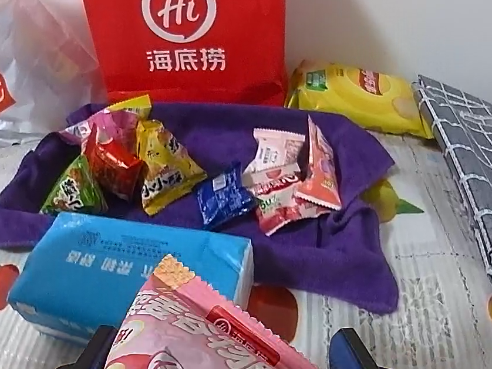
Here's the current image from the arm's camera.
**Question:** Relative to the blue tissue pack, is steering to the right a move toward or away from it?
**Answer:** away from

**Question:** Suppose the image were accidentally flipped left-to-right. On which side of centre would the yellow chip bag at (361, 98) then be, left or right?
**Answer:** left

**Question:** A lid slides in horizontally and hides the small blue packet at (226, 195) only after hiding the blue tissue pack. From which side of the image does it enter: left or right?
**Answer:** left

